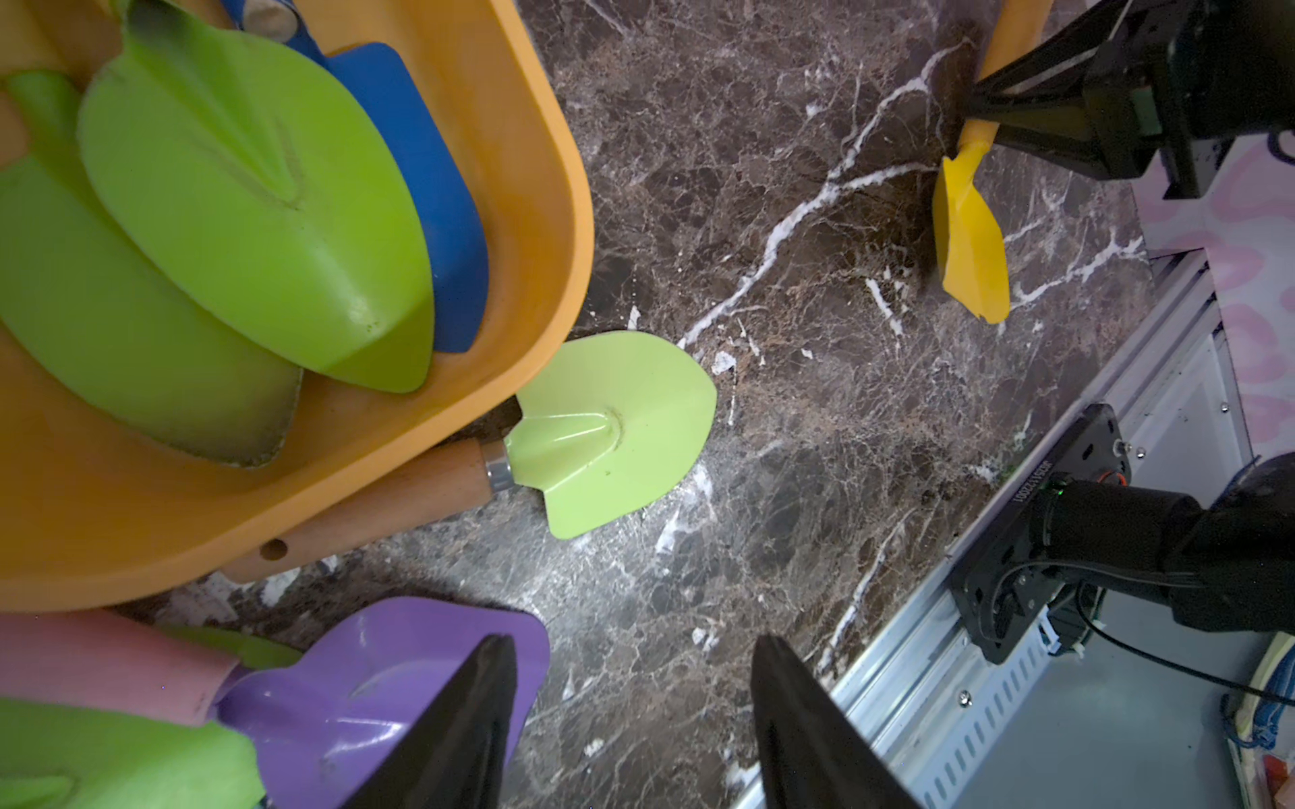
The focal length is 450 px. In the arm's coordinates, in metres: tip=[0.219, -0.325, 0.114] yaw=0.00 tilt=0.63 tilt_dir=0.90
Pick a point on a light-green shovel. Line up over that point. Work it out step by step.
Light-green shovel: pixel (618, 428)
Spot straight below the gripper: (530, 536)
Error right in the picture ~ 0.032 m
Error up in the picture ~ 0.042 m
Picture right, in the arm's axes = (cos(yaw), sin(yaw)) = (cos(0.00), sin(0.00)) = (1.000, 0.000)
Picture up, in the arm's axes = (-sin(yaw), cos(yaw)) = (0.000, 1.000)
Move = error right * picture right + error up * picture up = 0.032 * (1.000, 0.000) + 0.042 * (0.000, 1.000) = (0.032, 0.042) m
Goal = tip + move = (0.219, -0.325) + (0.032, 0.042) = (0.251, -0.283) m
Distance to move = sqrt(0.032**2 + 0.042**2) = 0.053 m
Already lined up (within 0.02 m)? 0.053 >= 0.02, so no
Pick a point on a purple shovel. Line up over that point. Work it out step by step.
Purple shovel: pixel (363, 686)
Spot straight below the gripper: (530, 536)
Error right in the picture ~ -0.058 m
Error up in the picture ~ -0.033 m
Picture right, in the arm's axes = (cos(yaw), sin(yaw)) = (cos(0.00), sin(0.00)) = (1.000, 0.000)
Picture up, in the arm's axes = (-sin(yaw), cos(yaw)) = (0.000, 1.000)
Move = error right * picture right + error up * picture up = -0.058 * (1.000, 0.000) + (-0.033) * (0.000, 1.000) = (-0.058, -0.033) m
Goal = tip + move = (0.219, -0.325) + (-0.058, -0.033) = (0.161, -0.358) m
Distance to move = sqrt((-0.058)**2 + (-0.033)**2) = 0.067 m
Already lined up (within 0.02 m)? 0.067 >= 0.02, so no
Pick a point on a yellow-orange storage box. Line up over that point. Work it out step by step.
Yellow-orange storage box: pixel (552, 212)
Spot straight below the gripper: (530, 536)
Error right in the picture ~ -0.006 m, ignoring height (the point only appears right of the landing spot because of the viewpoint)
Error up in the picture ~ 0.104 m
Picture right, in the arm's axes = (cos(yaw), sin(yaw)) = (cos(0.00), sin(0.00)) = (1.000, 0.000)
Picture up, in the arm's axes = (-sin(yaw), cos(yaw)) = (0.000, 1.000)
Move = error right * picture right + error up * picture up = -0.006 * (1.000, 0.000) + 0.104 * (0.000, 1.000) = (-0.006, 0.104) m
Goal = tip + move = (0.219, -0.325) + (-0.006, 0.104) = (0.213, -0.221) m
Distance to move = sqrt((-0.006)**2 + 0.104**2) = 0.104 m
Already lined up (within 0.02 m)? 0.104 >= 0.02, so no
